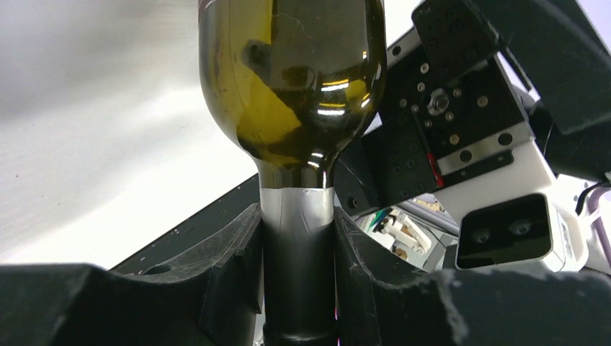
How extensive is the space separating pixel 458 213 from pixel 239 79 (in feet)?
0.466

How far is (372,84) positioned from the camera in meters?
0.108

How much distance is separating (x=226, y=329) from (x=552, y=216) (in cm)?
14.6

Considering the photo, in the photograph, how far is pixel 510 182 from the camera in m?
0.157

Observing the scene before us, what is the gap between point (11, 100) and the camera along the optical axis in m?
0.145

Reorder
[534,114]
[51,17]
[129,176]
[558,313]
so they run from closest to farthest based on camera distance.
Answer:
[558,313] < [51,17] < [534,114] < [129,176]

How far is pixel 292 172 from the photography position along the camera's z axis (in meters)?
0.110

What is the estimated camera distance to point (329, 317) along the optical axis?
0.110 metres

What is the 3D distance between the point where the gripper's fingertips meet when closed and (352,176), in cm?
6.0

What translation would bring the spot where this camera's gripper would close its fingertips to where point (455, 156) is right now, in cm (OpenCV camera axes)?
(8.5, -2.8, 2.2)

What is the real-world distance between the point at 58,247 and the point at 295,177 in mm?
184

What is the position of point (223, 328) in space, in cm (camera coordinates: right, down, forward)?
(-2.0, 3.6, 7.3)

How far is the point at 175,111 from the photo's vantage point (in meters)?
0.231

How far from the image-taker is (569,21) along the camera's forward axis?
0.378 feet

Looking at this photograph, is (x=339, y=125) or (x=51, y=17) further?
(x=51, y=17)

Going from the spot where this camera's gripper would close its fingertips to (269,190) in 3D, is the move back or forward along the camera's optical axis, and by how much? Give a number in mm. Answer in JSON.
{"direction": "back", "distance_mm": 37}

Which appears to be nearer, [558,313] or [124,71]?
[558,313]

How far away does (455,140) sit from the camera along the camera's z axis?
0.570 feet

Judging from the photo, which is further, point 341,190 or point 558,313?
point 341,190

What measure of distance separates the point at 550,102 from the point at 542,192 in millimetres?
48

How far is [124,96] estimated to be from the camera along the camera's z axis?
191mm

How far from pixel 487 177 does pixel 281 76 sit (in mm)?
126

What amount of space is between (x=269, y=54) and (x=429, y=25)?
0.117 meters

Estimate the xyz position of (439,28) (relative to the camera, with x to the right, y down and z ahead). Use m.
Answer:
(0.070, -0.080, 0.168)

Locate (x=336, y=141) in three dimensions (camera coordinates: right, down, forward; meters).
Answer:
(0.010, -0.012, 0.110)

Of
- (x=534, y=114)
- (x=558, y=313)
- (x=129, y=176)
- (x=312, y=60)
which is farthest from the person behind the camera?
(x=129, y=176)

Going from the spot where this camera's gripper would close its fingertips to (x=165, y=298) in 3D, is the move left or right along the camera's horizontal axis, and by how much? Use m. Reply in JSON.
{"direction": "left", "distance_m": 0.016}
